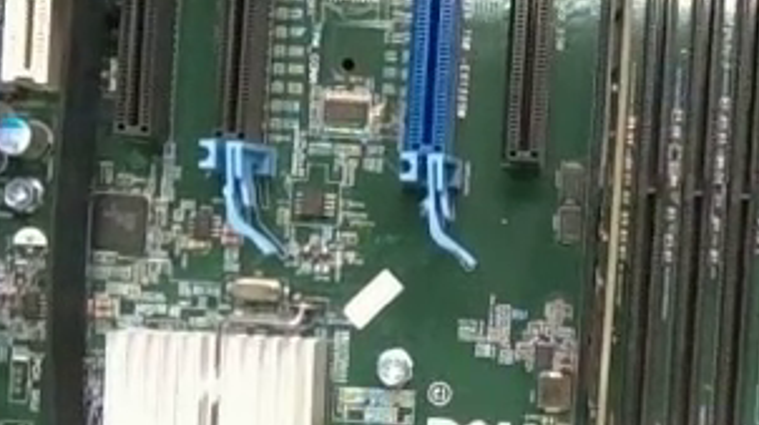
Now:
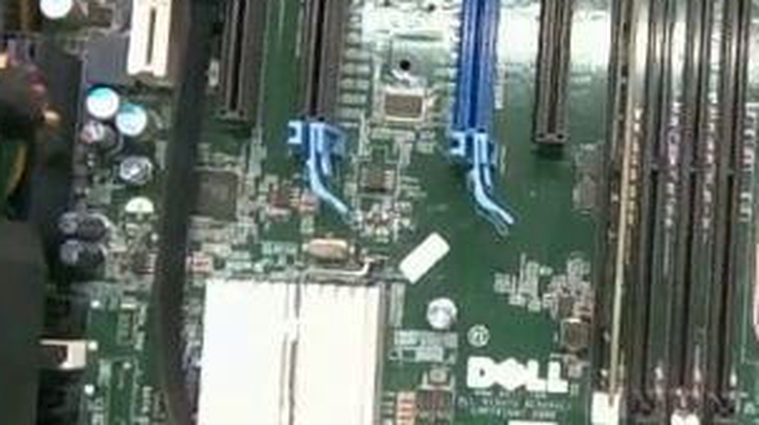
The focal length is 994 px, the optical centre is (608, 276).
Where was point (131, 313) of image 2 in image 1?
[24, 366]
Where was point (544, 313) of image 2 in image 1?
[517, 366]
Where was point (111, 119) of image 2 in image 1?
out of view
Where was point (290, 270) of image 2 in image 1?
[212, 314]
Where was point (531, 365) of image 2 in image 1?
out of view
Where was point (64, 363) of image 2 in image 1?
out of view
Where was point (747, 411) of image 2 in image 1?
out of view
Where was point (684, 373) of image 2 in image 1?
out of view
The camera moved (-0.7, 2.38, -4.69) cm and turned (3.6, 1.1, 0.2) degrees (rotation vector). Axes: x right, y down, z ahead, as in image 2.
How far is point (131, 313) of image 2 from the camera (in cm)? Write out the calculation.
In image 1: (24, 366)
Lens distortion: small
With the camera's turn undone = (24, 366) rotated by (-3.6, -1.1, -0.2) degrees = (-6, 433)
Parallax in x = -6 − 131 = -137 px
Pixels from centre = -6 − 608 = -614 px
Depth = (focal length × move right − pixels from centre × move ahead) ÷ parallax = (994 × (-0.7) − (-614) × (-4.69)) ÷ (-137) = (-695.8 − 2879.66) ÷ (-137) = -3575.46 ÷ (-137) = 26.1 cm
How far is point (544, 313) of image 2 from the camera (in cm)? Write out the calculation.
In image 1: (517, 366)
Lens distortion: small
With the camera's turn undone = (517, 366) rotated by (-3.6, -1.1, -0.2) degrees = (497, 430)
Parallax in y = 430 − 313 = 117 px
Pixels from centre = 430 − 276 = 154 px
Depth = (focal length × move down − pixels from centre × move ahead) ÷ parallax = (994 × 2.38 − 154 × (-4.69)) ÷ 117 = (2365.72 − (-722.26)) ÷ 117 = 3087.98 ÷ 117 = 26.4 cm
